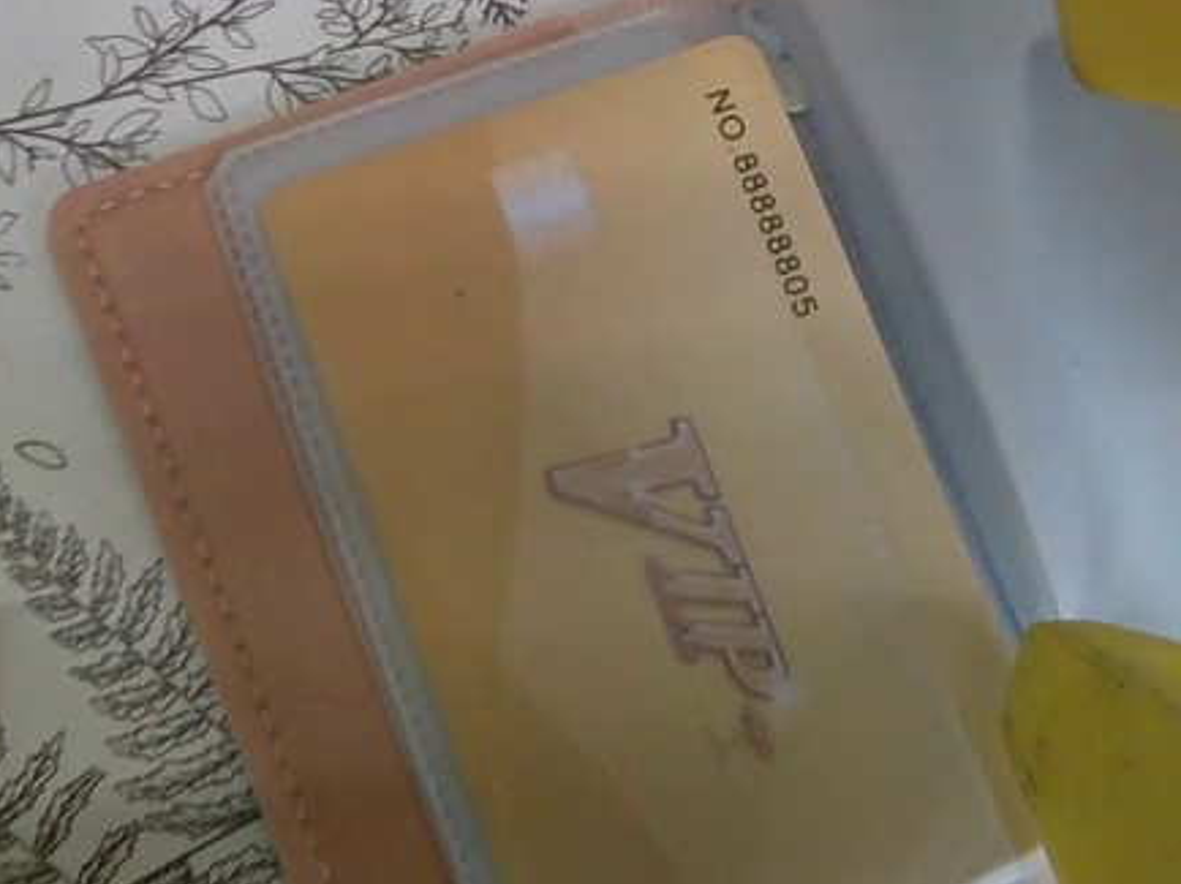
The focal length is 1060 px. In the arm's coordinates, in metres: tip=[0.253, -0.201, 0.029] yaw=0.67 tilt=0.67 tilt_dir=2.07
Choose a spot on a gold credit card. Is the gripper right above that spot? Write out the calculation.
Gold credit card: pixel (668, 542)
Going straight down, the gripper lands at: (470, 677)
Gap right in the image ≈ 0.019 m
Gap up in the image ≈ 0.012 m
Image right, in the arm's axes = (cos(yaw), sin(yaw)) = (cos(0.67), sin(0.67)) = (0.784, 0.621)
Image up, in the arm's axes = (-sin(yaw), cos(yaw)) = (-0.621, 0.784)
Move = gap right × image right + gap up × image up = 0.019 × (0.784, 0.621) + 0.012 × (-0.621, 0.784) = (0.007, 0.021) m
New position = tip + move = (0.253, -0.201) + (0.007, 0.021) = (0.260, -0.180) m
Distance to move = √(0.007² + 0.021²) = 0.022 m
Lined up (within 0.02 m)? 0.022 ≥ 0.02, so no
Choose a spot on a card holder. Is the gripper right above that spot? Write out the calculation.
Card holder: pixel (164, 488)
Going straight down, the gripper lands at: (470, 677)
Gap right in the image ≈ -0.031 m
Gap up in the image ≈ 0.018 m
Image right, in the arm's axes = (cos(yaw), sin(yaw)) = (cos(0.67), sin(0.67)) = (0.784, 0.621)
Image up, in the arm's axes = (-sin(yaw), cos(yaw)) = (-0.621, 0.784)
Move = gap right × image right + gap up × image up = -0.031 × (0.784, 0.621) + 0.018 × (-0.621, 0.784) = (-0.035, -0.005) m
New position = tip + move = (0.253, -0.201) + (-0.035, -0.005) = (0.218, -0.206) m
Distance to move = √((-0.035)² + (-0.005)²) = 0.035 m
Lined up (within 0.02 m)? 0.035 ≥ 0.02, so no
